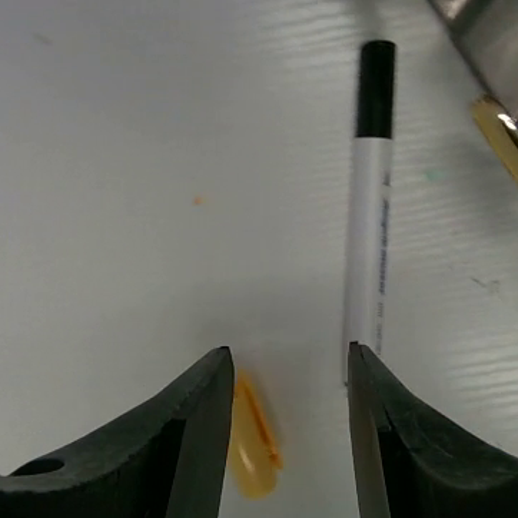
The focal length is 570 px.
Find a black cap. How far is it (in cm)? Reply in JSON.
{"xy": [378, 53], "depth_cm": 18.5}
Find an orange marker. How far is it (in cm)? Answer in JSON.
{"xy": [253, 455], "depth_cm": 20.3}
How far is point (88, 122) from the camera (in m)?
0.197
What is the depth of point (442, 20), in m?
0.185
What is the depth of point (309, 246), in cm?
20.2
